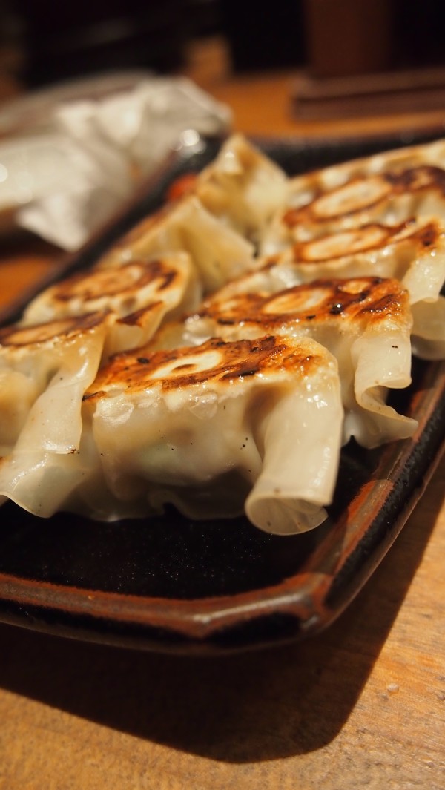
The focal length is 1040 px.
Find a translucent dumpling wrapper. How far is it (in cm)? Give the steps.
Location: (216, 434)
Edge pixels: (85, 440), (341, 422)
Size in pixels = √((341 − 85)² + (440 − 422)²) = 257 px
Actual size ≈ 6.3 cm
Distance from the camera = focal length × actual size / size in pixels = 1040 × 6.3 / 257 = 25.5 cm
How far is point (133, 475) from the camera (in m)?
0.266
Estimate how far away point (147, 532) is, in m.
0.261
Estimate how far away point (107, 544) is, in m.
0.259
